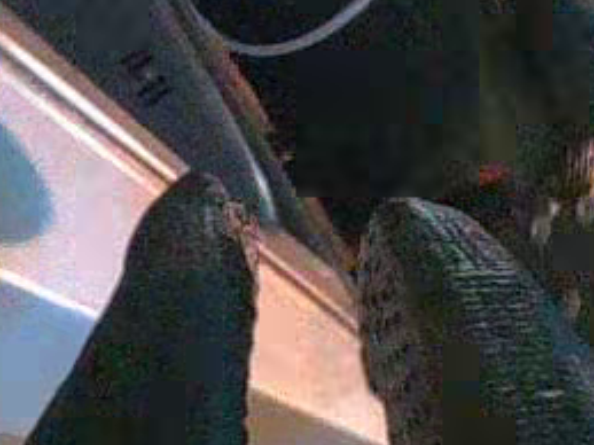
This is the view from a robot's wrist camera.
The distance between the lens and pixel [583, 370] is 7.3 cm.
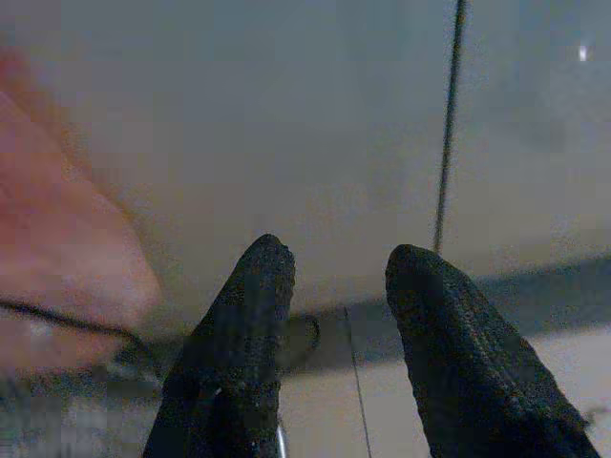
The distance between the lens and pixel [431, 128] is 27.2 cm.
